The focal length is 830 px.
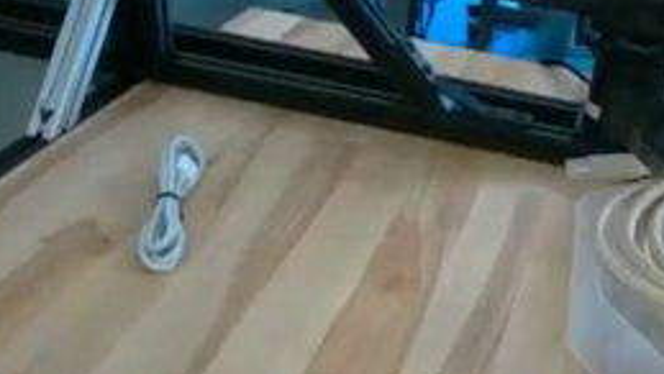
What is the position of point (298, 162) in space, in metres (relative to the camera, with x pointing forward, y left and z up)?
(0.582, 0.020, 0.015)

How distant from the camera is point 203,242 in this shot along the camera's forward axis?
1.629 ft

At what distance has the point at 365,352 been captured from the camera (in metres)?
0.415

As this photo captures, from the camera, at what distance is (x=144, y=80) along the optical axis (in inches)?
26.74

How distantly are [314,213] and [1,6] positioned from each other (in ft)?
1.191

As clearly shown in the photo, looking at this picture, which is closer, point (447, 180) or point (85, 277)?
point (85, 277)

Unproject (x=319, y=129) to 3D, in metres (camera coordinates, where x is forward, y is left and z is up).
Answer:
(0.626, 0.006, 0.040)

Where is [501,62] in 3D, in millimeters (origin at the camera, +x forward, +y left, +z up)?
(744, -150, 110)

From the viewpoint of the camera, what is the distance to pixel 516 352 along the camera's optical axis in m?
0.415

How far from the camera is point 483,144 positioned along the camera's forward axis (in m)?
0.607

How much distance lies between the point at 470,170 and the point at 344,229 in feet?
0.386

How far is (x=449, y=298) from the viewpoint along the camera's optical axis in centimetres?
45.4

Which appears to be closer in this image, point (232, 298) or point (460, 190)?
point (232, 298)

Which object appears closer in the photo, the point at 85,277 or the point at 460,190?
the point at 85,277

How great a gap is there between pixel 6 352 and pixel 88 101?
0.265 meters

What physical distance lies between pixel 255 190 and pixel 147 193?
2.46 inches

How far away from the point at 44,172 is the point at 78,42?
0.365 ft

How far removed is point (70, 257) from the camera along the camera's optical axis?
48.1cm

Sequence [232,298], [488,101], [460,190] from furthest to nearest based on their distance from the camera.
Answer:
[488,101], [460,190], [232,298]

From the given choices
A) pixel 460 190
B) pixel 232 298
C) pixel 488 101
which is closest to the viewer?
pixel 232 298

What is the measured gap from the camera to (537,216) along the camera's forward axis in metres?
0.529

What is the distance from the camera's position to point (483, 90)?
0.646 m

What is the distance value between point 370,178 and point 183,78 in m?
0.186
